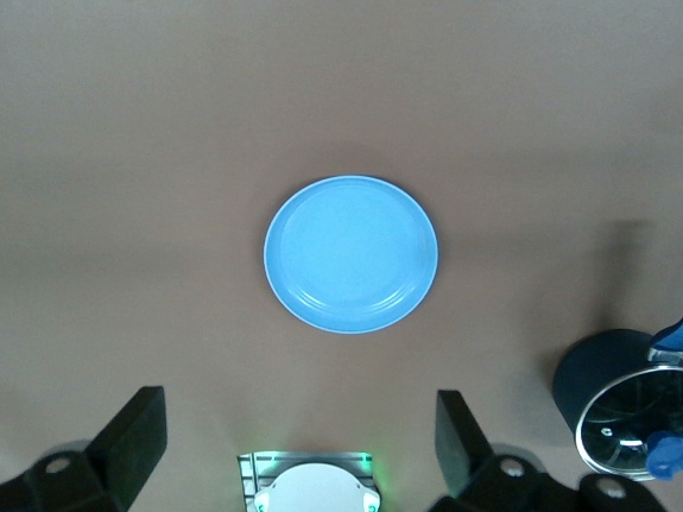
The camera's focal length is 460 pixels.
What depth does the camera see the blue plate at (349, 246) at?
A. 1198 millimetres
B. 537 millimetres
C. 1789 millimetres
D. 802 millimetres
Answer: B
Which direction and how far sideways to align the fingertips with the blue plate at (349, 246)?
A. left 31 millimetres
B. right 31 millimetres
Answer: B
